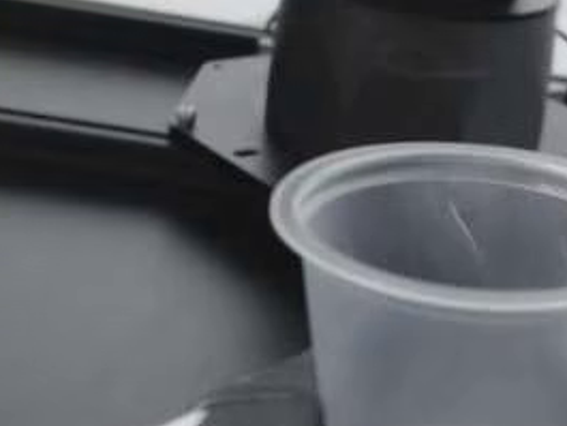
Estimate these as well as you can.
Operator: Which of the surface at x=384, y=63 or the surface at x=182, y=93 is the shorter distance from the camera? Return JSON.
Robot: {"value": "surface at x=384, y=63"}
Operator: Which of the surface at x=39, y=52 or the surface at x=285, y=52 is the shorter distance from the camera? Return JSON.
Robot: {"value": "surface at x=285, y=52"}
Operator: Compute the depth of the surface at x=112, y=208 in camera coordinates. Answer in centimeters. A rough figure will do. Return JSON.
Robot: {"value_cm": 57}
Operator: Please tell me the depth of the surface at x=512, y=31 as seen from the camera. Answer in centimeters. A rough figure will do. Return JSON.
Robot: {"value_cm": 55}
Operator: Tell me how far into the scene the surface at x=101, y=247 sits, measured from the camera. Answer in centimeters. A rough figure will do. Return JSON.
Robot: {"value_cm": 54}
Operator: For the log: distance between the surface at x=112, y=208 and the surface at x=101, y=247 (centimeters)? A rough figure will do. Return JSON.
Robot: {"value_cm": 4}
